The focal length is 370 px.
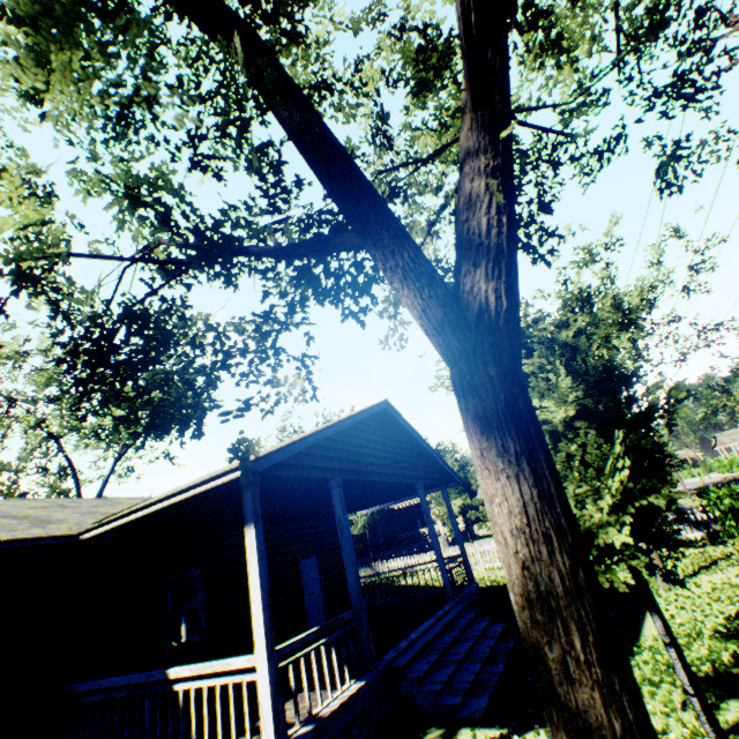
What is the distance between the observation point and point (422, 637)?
26.9ft

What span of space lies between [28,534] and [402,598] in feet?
38.9

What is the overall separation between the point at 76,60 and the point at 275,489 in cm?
756

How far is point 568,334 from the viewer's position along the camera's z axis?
18.9 feet

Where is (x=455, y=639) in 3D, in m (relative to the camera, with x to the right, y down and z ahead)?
(2.09, 6.56, 8.98)

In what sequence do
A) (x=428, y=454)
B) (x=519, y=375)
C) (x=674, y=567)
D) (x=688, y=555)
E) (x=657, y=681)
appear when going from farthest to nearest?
(x=688, y=555), (x=428, y=454), (x=657, y=681), (x=674, y=567), (x=519, y=375)

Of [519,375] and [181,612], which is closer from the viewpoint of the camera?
[519,375]

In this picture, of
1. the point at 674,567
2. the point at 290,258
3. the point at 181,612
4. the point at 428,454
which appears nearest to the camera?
the point at 290,258

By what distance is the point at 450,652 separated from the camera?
26.5 ft

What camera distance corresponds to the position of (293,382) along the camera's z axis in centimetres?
140

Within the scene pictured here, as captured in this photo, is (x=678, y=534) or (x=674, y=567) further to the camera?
(x=678, y=534)

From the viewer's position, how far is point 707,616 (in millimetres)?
7977

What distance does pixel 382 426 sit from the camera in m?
11.4

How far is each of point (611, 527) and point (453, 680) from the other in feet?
16.1

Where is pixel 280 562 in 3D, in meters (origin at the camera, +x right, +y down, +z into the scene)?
(-2.97, 6.41, 12.25)

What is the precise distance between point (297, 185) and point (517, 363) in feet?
5.09

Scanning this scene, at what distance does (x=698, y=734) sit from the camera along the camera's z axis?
4.60m

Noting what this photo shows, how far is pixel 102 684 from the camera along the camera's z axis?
6.30 meters

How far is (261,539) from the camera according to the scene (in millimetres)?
5621

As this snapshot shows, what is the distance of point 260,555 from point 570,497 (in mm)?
4517

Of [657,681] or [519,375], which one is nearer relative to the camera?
[519,375]

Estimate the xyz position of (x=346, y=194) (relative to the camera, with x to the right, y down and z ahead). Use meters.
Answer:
(-0.08, -0.59, 1.24)

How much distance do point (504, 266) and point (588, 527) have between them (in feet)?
16.8
